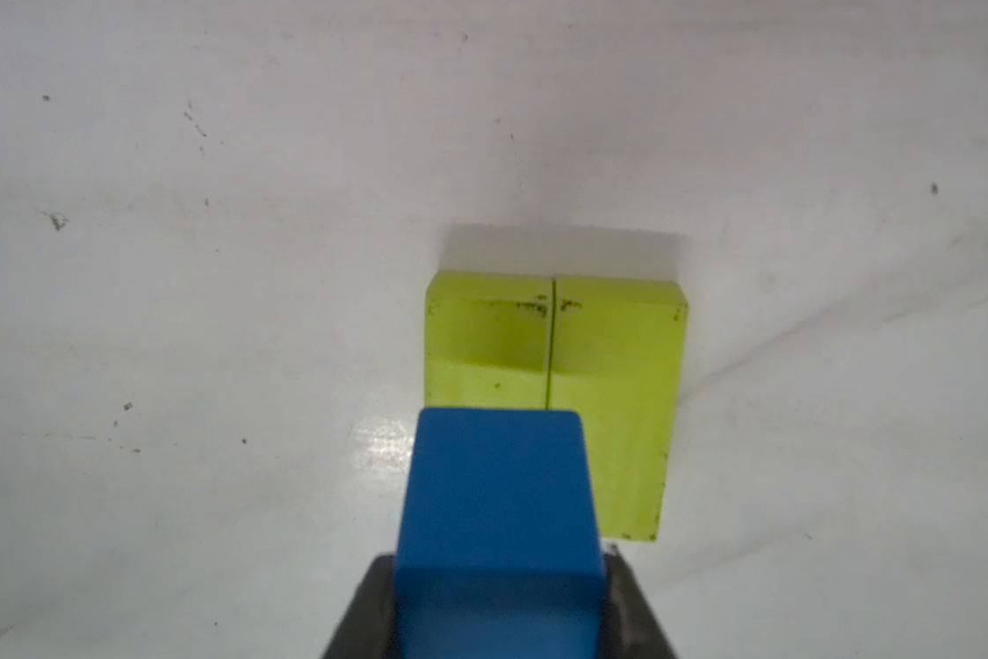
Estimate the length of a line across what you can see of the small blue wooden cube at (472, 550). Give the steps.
Real size ≈ 2.9 cm
Edges: (397, 548), (601, 554)
Size in the image = √((601 - 397)² + (554 - 548)²) = 204 px
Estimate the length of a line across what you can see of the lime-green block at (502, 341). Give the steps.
Real size ≈ 2.9 cm
Edges: (425, 338), (549, 344)
Size in the image = √((549 - 425)² + (344 - 338)²) = 124 px
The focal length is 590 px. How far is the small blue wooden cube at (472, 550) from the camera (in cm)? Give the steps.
Depth = focal length × real size / size in the image = 590 × 2.9 / 204 = 8.4 cm
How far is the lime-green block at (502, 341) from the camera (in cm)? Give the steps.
Depth = focal length × real size / size in the image = 590 × 2.9 / 124 = 13.8 cm
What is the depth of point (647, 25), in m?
0.13
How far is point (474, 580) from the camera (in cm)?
8.1
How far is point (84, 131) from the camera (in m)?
0.15
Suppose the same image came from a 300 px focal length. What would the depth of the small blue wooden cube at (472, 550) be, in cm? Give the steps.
Depth = focal length × real size / size in the image = 300 × 2.9 / 204 = 4.3 cm
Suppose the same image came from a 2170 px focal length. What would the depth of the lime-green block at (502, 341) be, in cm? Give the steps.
Depth = focal length × real size / size in the image = 2170 × 2.9 / 124 = 50.8 cm
